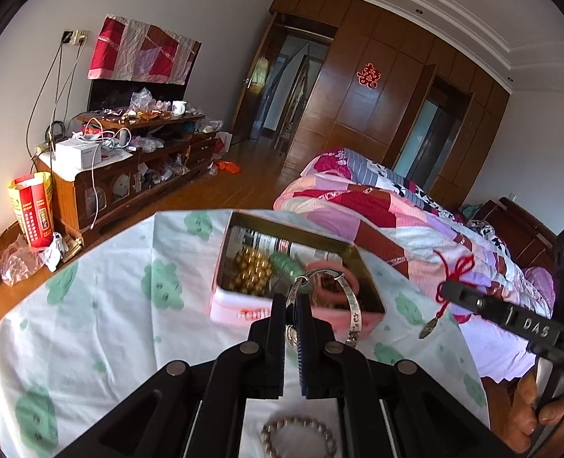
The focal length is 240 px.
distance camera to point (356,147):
279.8 centimetres
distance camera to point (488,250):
99.3 centimetres
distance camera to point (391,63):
217.9 centimetres
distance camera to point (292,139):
302.0 centimetres
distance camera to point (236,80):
241.8 centimetres
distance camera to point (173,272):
24.3 centimetres
